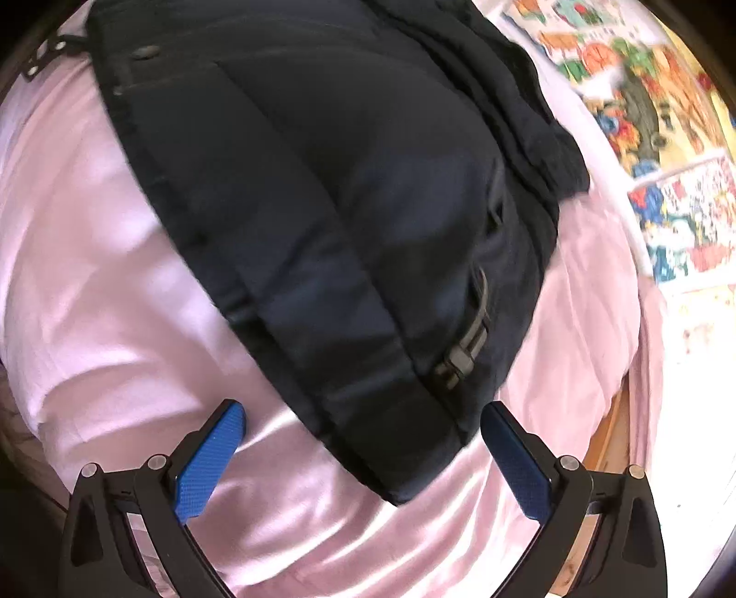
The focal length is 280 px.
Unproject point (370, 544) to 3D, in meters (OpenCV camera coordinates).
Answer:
(0.003, 0.104, 0.100)

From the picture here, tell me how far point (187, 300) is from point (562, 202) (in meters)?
0.454

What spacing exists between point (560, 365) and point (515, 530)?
160 millimetres

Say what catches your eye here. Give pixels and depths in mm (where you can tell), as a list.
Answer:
- buckle (460, 359): 131 mm
- jacket (345, 193)

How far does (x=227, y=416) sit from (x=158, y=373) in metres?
0.033

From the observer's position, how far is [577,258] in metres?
0.289

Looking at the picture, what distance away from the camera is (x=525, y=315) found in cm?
18.6

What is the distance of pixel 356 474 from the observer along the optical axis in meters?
0.110

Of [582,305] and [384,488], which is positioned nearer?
[384,488]

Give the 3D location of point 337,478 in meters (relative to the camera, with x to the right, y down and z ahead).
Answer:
(-0.011, 0.067, 0.106)

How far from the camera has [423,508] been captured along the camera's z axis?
124 mm

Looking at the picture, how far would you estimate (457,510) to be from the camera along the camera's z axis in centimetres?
13.3

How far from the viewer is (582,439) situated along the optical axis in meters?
0.216

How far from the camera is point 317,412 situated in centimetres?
10.9

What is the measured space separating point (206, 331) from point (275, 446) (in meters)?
0.052

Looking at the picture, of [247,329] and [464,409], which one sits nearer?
[247,329]

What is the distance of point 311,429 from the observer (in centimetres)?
10.8

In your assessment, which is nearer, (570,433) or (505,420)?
(505,420)
